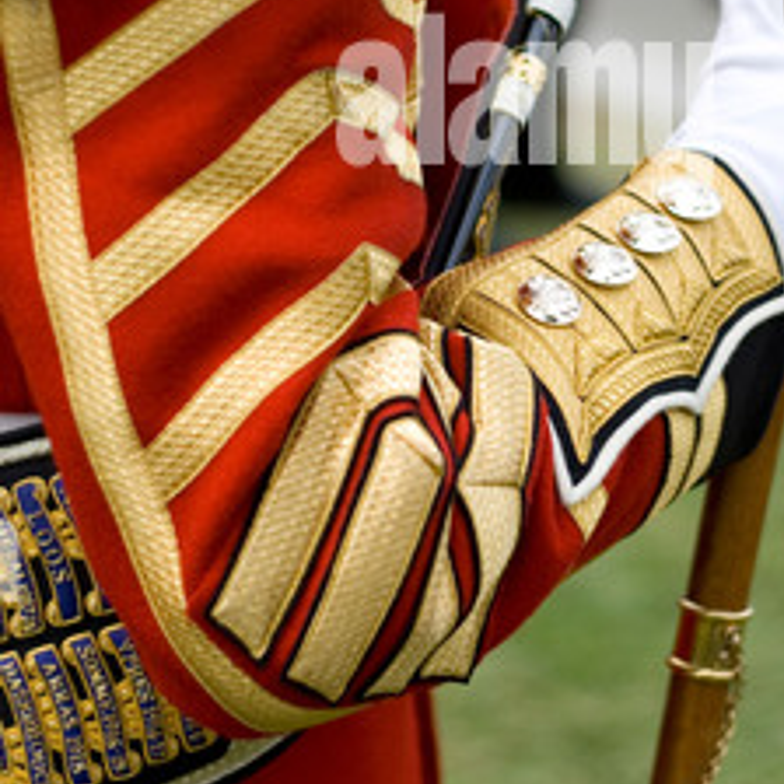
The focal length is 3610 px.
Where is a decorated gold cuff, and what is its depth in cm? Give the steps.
Pixel: (628, 306)
Opposite edges: (533, 372), (757, 208)
Span in pixels = √((757 - 533)² + (372 - 208)²) = 278 px
Actual span ≈ 14.3 cm
Depth = focal length × actual span / span in pixels = 3610 × 14.3 / 278 = 185.7 cm
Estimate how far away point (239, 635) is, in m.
1.690
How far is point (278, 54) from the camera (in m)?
1.680
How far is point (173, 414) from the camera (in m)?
1.674
